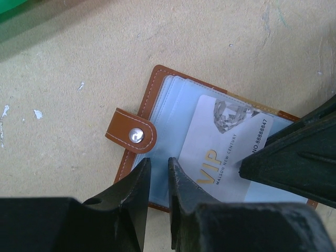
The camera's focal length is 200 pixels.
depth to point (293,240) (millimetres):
29
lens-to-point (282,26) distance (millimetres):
162
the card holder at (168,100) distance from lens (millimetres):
149
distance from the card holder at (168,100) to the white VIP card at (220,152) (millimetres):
54
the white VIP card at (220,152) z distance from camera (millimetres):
151
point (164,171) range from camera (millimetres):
152
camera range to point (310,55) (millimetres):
167
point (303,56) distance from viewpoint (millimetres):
166
